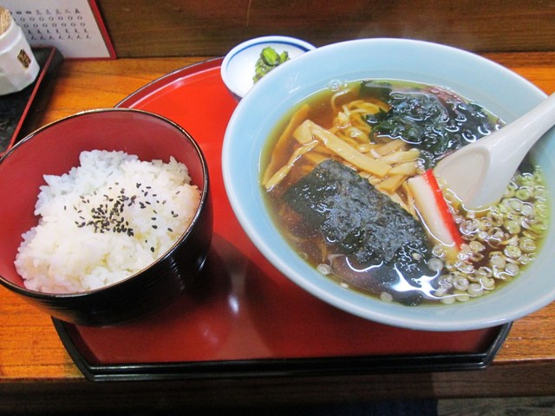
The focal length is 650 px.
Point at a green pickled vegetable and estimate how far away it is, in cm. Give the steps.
Position in the image: (268, 61)
Edges: (252, 78), (285, 50)
Span in the image = sqrt((285 - 252)^2 + (78 - 50)^2) = 43 px
Physical span ≈ 3.8 cm
Depth = focal length * physical span / span in the image = 650 * 3.8 / 43 = 57.4 cm
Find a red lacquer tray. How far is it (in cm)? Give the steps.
Position in the image: (251, 295)
Edges: (120, 104), (477, 367)
Span in the image = sqrt((477 - 120)^2 + (367 - 104)^2) = 443 px
Physical span ≈ 29.6 cm
Depth = focal length * physical span / span in the image = 650 * 29.6 / 443 = 43.4 cm
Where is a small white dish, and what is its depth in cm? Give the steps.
Position in the image: (249, 57)
Edges: (222, 79), (299, 39)
Span in the image = sqrt((299 - 222)^2 + (79 - 39)^2) = 87 px
Physical span ≈ 7.8 cm
Depth = focal length * physical span / span in the image = 650 * 7.8 / 87 = 58.3 cm
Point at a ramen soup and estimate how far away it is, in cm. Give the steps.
Position in the image: (396, 194)
Edges: (274, 134), (532, 259)
Span in the image = sqrt((532 - 274)^2 + (259 - 134)^2) = 287 px
Physical span ≈ 20.3 cm
Depth = focal length * physical span / span in the image = 650 * 20.3 / 287 = 46.0 cm
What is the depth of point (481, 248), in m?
0.45
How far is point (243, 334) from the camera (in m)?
0.43
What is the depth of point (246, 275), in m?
0.46
